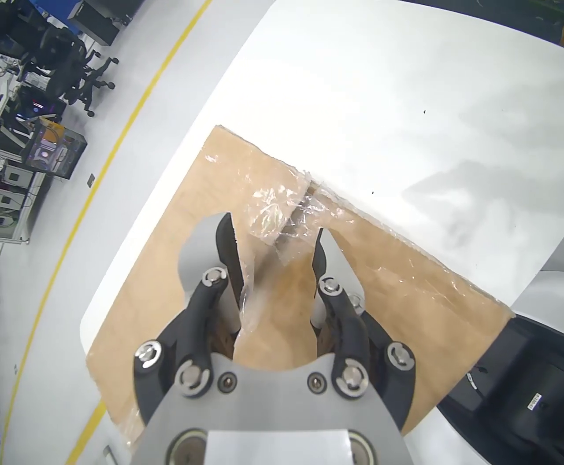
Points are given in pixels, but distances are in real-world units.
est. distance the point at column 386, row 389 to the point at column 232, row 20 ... 217cm
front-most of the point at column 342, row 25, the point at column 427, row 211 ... the point at column 427, row 211
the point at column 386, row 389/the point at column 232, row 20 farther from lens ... the point at column 232, row 20
